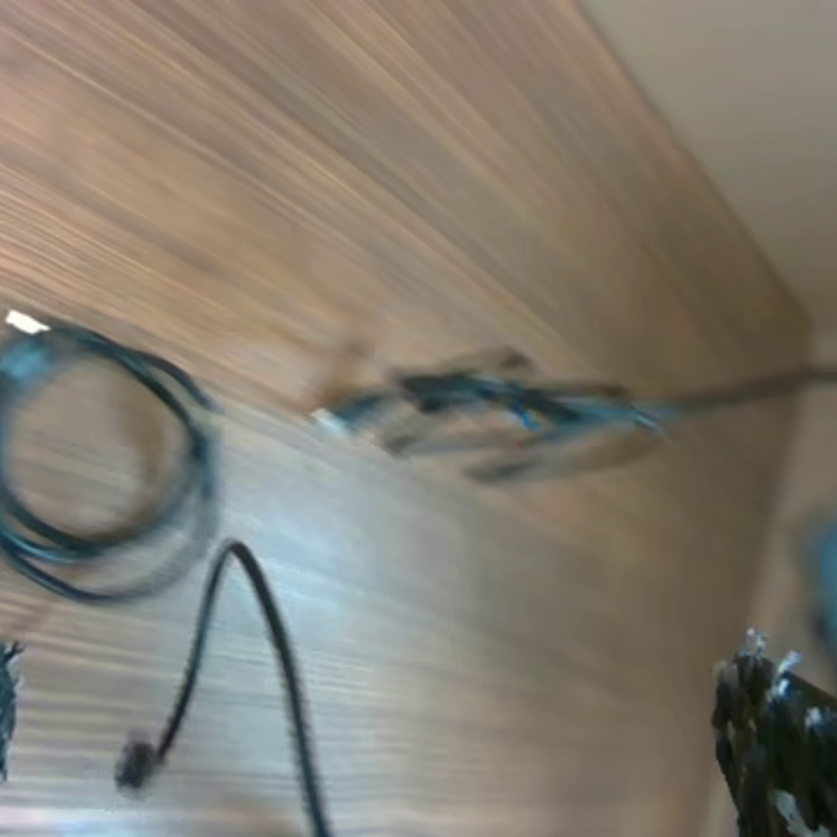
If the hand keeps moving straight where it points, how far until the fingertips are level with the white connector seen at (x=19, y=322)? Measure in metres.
0.246
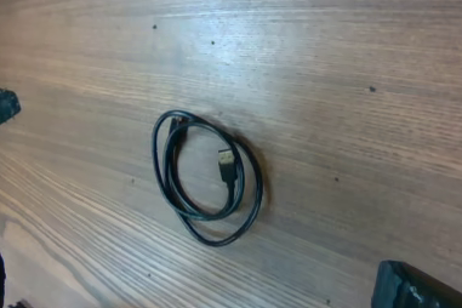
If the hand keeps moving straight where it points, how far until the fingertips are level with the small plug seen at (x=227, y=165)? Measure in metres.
0.232
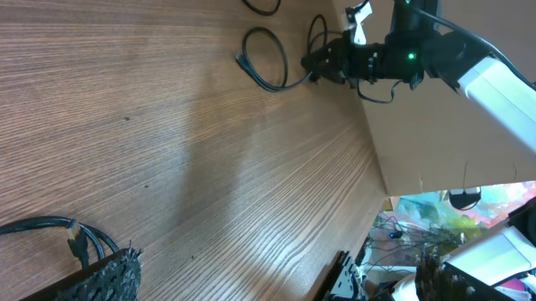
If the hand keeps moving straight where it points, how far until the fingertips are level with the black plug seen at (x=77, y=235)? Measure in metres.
0.113
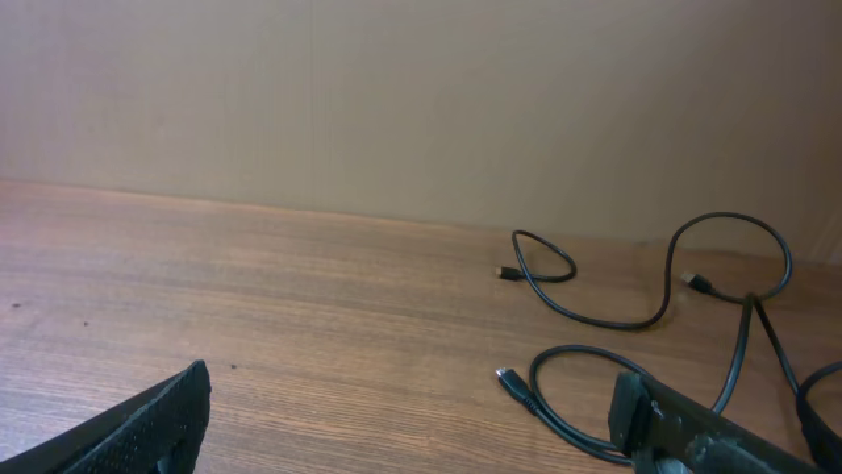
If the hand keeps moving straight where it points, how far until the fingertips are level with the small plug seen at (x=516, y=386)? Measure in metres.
0.188
